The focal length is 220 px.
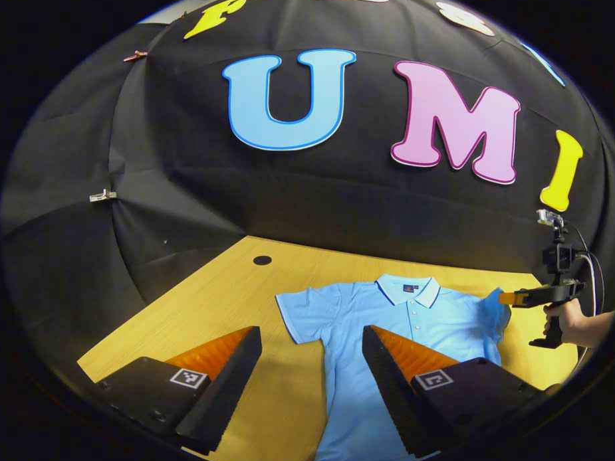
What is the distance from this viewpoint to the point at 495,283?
0.416 m

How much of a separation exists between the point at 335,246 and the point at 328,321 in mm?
273

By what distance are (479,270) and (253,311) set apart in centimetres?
62.9

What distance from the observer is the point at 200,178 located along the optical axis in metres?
0.575

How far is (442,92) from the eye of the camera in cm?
29.8

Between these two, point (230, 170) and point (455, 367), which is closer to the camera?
point (455, 367)

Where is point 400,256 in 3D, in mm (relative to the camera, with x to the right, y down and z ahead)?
(256, 80, 552)

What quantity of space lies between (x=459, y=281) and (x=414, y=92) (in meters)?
0.540

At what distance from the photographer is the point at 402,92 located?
334 millimetres

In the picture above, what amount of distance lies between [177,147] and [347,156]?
51.5 cm

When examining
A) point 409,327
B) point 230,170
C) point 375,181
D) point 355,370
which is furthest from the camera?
point 230,170

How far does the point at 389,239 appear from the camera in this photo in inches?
21.07

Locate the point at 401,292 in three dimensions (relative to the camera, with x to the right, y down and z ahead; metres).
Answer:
(0.207, 0.157, 0.429)

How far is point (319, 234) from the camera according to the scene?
59.1cm

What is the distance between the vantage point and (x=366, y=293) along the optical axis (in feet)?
1.447

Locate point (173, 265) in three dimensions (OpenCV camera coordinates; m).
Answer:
(-0.462, 0.132, 0.629)

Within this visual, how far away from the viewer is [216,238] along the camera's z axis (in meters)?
0.676

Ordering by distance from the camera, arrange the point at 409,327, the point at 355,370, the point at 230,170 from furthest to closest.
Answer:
the point at 230,170 → the point at 409,327 → the point at 355,370

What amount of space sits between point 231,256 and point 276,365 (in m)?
0.384

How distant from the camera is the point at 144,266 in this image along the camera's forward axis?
56.3 cm

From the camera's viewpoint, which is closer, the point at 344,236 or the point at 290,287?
the point at 290,287

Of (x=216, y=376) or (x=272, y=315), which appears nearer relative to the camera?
(x=216, y=376)

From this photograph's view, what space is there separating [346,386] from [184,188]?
714mm
